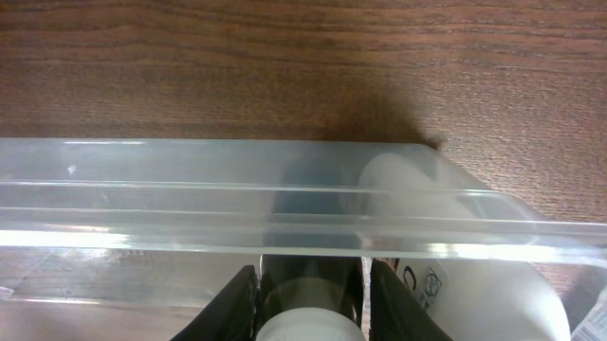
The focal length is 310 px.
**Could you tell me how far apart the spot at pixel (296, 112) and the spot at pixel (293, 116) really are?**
0.3 cm

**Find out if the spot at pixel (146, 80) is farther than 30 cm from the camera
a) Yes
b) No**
b

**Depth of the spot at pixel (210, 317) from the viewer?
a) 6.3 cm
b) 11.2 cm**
a

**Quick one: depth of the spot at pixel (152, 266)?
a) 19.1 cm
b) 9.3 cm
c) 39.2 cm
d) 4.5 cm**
a

